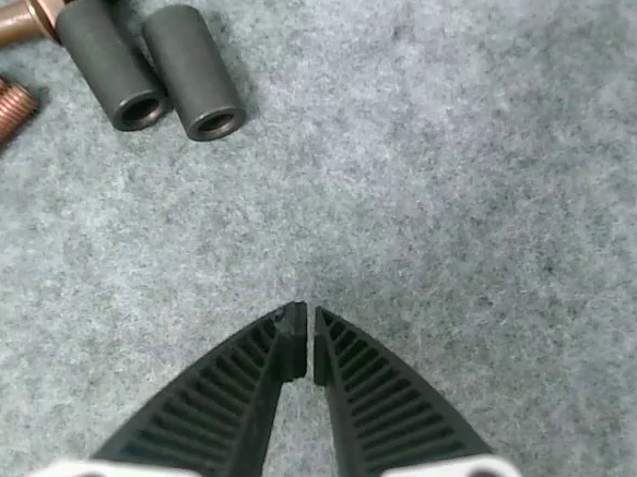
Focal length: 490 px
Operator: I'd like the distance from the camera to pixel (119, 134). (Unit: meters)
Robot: That's 0.151 meters.
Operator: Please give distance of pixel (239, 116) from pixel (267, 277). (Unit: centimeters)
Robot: 4.7 centimeters or so.
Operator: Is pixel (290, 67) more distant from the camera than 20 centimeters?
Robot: Nope
